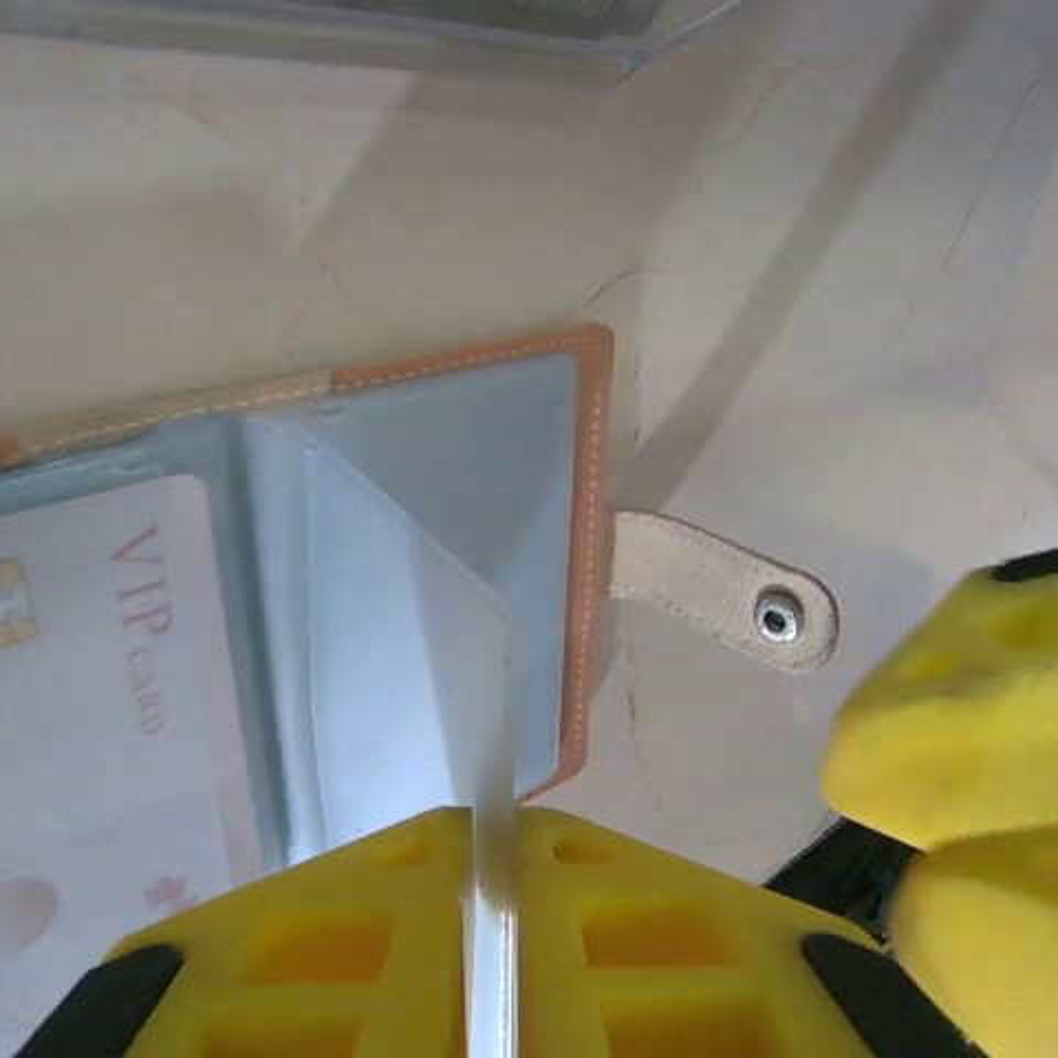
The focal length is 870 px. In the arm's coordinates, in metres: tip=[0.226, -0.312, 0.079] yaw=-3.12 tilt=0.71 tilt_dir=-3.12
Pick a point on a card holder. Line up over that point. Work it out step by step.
Card holder: pixel (589, 569)
Going straight down, the gripper lands at: (268, 657)
Gap right in the image: about 0.074 m
Gap up in the image: about -0.014 m (as if seen from straight overhead; perspective puts the point's pixel above the landing spot)
Image right, in the arm's axes = (cos(yaw), sin(yaw)) = (cos(-3.12), sin(-3.12)) = (-1.000, -0.022)
Image up, in the arm's axes = (-sin(yaw), cos(yaw)) = (0.022, -1.000)
Move = gap right * image right + gap up * image up = 0.074 * (-1.000, -0.022) + (-0.014) * (0.022, -1.000) = (-0.074, 0.012) m
Target = tip + move = (0.226, -0.312) + (-0.074, 0.012) = (0.152, -0.300) m
Distance to move = sqrt((-0.074)^2 + 0.012^2) = 0.075 m
Lined up already (within 0.02 m)? 0.075 >= 0.02, so no
